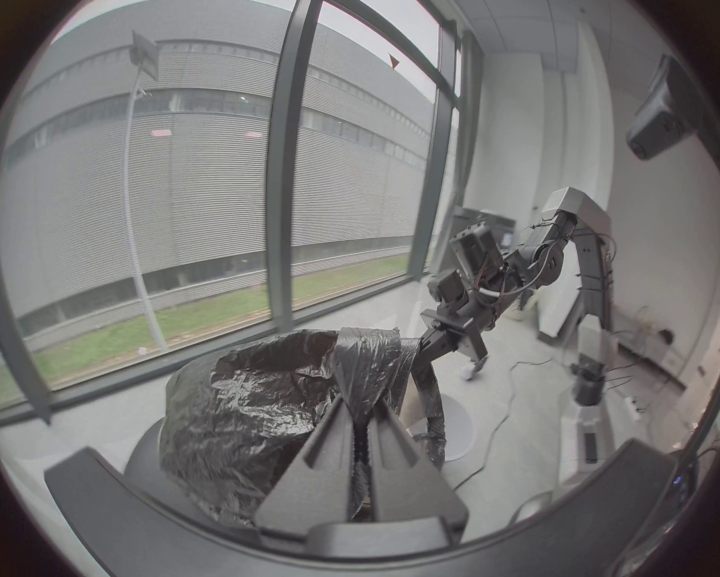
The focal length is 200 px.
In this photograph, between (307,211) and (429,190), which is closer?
(307,211)

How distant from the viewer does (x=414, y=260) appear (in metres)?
1.917

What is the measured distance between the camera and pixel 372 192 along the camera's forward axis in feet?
4.416

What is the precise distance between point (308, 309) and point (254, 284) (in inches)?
16.25

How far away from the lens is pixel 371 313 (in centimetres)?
143.2

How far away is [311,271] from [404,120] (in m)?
1.383

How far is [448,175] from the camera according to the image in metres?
1.707

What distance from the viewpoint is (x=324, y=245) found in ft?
4.073

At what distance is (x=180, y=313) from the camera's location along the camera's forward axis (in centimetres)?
74.6

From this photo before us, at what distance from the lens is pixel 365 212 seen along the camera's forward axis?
1370mm

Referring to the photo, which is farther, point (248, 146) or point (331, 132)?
point (331, 132)

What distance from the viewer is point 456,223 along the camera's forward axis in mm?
1580

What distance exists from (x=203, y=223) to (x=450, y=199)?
1.998 m

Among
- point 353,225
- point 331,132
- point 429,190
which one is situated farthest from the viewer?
point 429,190

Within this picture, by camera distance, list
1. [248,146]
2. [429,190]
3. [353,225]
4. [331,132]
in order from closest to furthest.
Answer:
[248,146]
[331,132]
[353,225]
[429,190]

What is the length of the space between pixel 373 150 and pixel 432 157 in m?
0.699

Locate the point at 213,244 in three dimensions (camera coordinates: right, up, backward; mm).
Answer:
(-674, 203, -764)

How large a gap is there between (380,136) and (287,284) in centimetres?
118.6

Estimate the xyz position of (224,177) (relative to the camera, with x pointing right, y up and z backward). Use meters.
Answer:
(-0.585, 0.483, -0.680)

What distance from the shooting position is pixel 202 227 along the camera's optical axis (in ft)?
2.283

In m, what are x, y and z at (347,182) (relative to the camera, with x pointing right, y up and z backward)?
(-0.081, 0.675, -1.160)

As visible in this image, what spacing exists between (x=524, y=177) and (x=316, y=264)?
206.7 cm
